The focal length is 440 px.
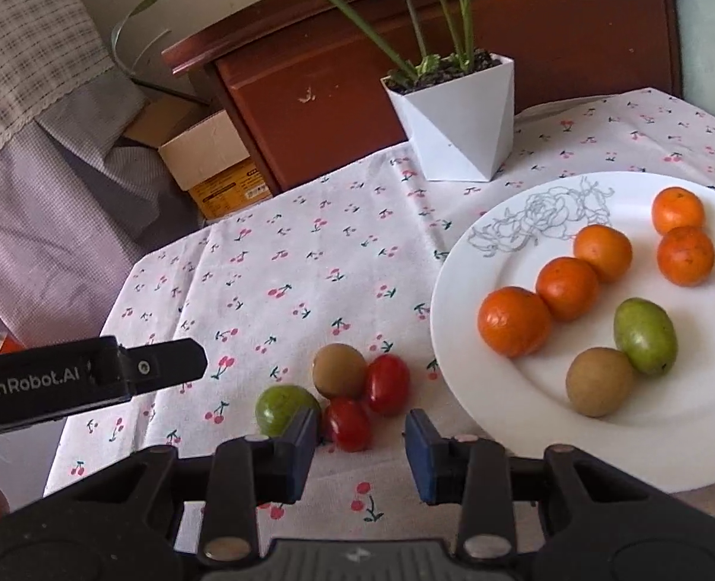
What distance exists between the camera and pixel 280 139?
38.7 cm

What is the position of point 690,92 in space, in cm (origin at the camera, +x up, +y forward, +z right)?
(21.8, 33.7, 35.5)

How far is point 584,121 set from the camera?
0.34 meters

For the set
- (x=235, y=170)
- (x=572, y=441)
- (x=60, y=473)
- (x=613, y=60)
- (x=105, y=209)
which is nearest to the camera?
(x=572, y=441)

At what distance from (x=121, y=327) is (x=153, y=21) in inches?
24.19

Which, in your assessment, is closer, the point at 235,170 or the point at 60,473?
the point at 60,473

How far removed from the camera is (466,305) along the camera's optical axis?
0.21 meters

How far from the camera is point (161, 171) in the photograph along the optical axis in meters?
0.52

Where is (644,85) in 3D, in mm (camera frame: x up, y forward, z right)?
(213, 346, 290)

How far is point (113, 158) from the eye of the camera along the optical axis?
467mm

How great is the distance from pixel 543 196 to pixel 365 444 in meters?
0.18

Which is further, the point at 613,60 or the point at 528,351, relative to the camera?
the point at 613,60

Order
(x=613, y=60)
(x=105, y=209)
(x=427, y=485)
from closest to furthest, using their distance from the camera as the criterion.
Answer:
(x=427, y=485), (x=613, y=60), (x=105, y=209)

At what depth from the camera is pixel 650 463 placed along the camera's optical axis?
0.404 ft

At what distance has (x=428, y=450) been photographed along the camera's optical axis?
97 mm

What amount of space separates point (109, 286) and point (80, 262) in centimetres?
5.2

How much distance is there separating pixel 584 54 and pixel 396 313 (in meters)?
0.32

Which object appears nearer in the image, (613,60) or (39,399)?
(39,399)

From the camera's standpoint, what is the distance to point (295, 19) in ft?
0.99

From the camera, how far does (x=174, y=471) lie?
0.261 ft

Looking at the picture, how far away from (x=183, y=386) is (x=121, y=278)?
0.32 m

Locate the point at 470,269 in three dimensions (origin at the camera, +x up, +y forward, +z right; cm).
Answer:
(1.1, 23.1, 6.0)

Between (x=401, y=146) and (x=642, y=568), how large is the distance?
0.39 m
